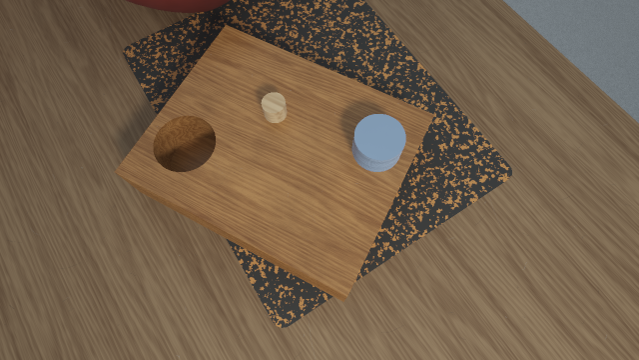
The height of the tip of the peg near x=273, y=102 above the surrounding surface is 1.6 cm.
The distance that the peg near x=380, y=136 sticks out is 2.3 cm.
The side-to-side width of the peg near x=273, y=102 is 1.9 cm.
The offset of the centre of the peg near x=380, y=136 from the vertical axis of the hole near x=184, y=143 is 15.5 cm.
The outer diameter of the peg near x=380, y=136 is 3.9 cm.
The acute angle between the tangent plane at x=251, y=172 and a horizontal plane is 0°.
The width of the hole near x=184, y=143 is 5.1 cm.
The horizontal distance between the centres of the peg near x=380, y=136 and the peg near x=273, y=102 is 8.9 cm.
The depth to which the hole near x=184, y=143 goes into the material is 4.0 cm.
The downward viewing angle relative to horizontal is 69°.
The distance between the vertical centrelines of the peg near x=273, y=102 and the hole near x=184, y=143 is 7.8 cm.
